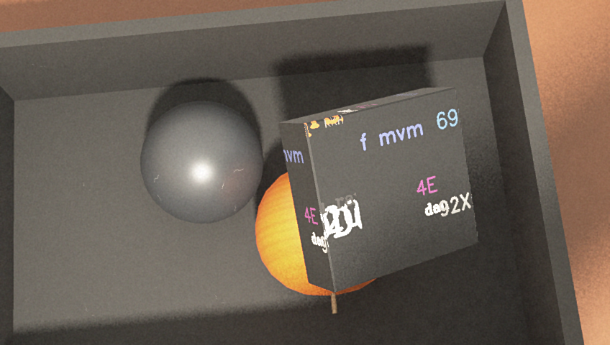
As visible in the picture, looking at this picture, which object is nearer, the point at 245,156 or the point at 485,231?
the point at 245,156

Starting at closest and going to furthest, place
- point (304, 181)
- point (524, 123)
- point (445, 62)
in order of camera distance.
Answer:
1. point (304, 181)
2. point (524, 123)
3. point (445, 62)

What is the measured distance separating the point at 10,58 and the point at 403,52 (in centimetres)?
22.0

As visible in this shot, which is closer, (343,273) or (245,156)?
(343,273)

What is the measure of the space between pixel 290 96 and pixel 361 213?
0.483ft

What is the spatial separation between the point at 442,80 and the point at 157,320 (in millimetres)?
216

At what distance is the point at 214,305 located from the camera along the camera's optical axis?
19.57 inches

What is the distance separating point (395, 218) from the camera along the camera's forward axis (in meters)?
0.41

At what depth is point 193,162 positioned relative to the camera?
45.3 centimetres

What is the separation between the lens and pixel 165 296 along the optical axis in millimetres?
499

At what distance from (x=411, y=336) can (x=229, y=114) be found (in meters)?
0.16

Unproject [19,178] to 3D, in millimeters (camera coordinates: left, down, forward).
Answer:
(167, 4, 522)

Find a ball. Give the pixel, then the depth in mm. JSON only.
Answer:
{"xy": [201, 162], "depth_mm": 454}

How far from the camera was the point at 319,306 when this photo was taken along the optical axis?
496 mm

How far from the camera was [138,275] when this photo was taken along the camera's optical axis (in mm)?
503

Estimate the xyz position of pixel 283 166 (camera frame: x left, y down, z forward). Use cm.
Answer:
(1.3, -0.4, 52.0)

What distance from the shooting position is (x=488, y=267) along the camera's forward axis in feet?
1.64

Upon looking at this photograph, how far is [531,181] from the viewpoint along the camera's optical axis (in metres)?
0.45
